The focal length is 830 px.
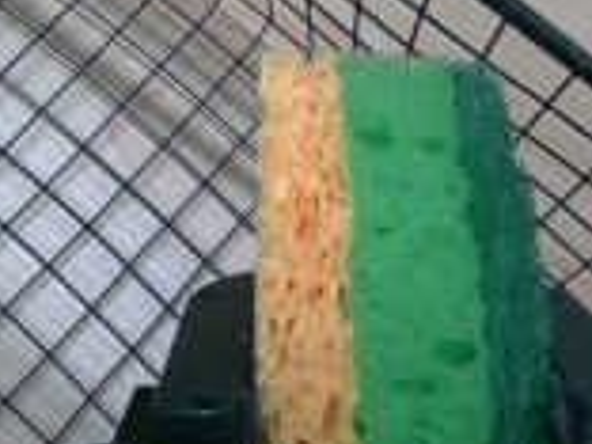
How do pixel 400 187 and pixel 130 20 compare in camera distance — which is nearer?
pixel 400 187

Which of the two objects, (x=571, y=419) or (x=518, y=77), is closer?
(x=571, y=419)

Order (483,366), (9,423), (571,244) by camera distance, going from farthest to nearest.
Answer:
(571,244) > (9,423) > (483,366)

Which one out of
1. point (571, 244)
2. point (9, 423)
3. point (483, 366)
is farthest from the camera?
point (571, 244)

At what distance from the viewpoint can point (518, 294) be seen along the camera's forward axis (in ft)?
0.266

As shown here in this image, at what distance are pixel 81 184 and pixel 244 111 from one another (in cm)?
4.1

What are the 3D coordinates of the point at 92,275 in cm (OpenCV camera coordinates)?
(-4.4, 1.2, 18.0)

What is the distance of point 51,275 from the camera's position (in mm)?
179

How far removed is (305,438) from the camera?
76 millimetres

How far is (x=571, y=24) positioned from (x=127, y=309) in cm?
12.9

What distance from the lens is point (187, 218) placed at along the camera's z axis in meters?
0.185

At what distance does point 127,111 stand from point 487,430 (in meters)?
0.137

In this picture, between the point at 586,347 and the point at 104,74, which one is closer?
the point at 586,347

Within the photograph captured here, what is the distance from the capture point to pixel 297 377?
0.257ft

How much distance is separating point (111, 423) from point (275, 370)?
0.100m

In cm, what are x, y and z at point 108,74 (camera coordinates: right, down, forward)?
(-4.4, -3.4, 19.5)

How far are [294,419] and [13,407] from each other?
0.362ft

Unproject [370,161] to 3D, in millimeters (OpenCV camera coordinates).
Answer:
(8, -6, 87)

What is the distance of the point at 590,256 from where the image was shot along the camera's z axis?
0.615ft

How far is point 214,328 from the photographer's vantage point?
0.092 m

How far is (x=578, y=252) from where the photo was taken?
0.188 m

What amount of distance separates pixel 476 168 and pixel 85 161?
0.398 ft

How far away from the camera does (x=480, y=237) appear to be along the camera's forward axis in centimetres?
8.2
